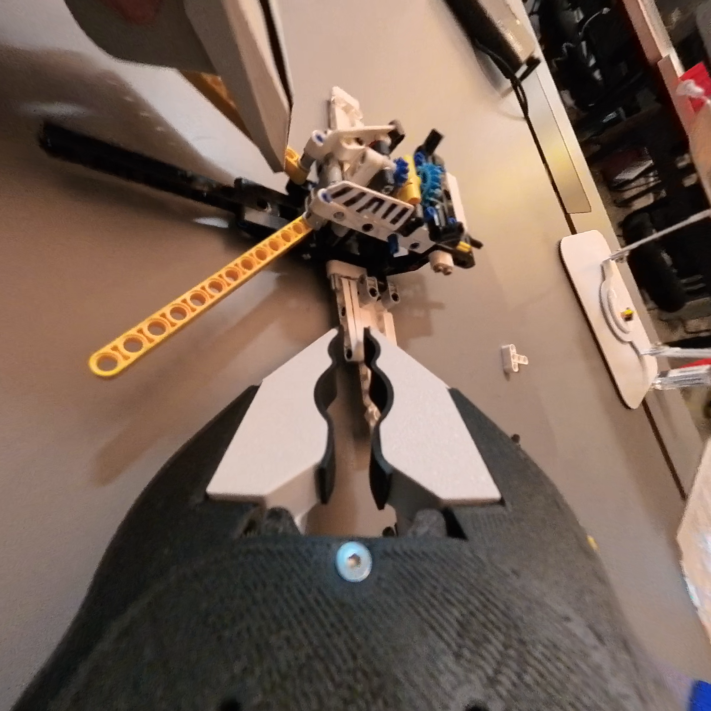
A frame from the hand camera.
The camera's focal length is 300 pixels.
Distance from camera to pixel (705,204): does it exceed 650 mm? yes
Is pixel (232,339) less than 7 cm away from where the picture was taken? no
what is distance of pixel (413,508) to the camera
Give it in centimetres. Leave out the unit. 7.0
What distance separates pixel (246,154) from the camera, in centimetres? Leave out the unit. 16.5
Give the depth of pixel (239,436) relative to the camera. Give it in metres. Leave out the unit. 0.077
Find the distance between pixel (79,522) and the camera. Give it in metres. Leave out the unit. 0.102
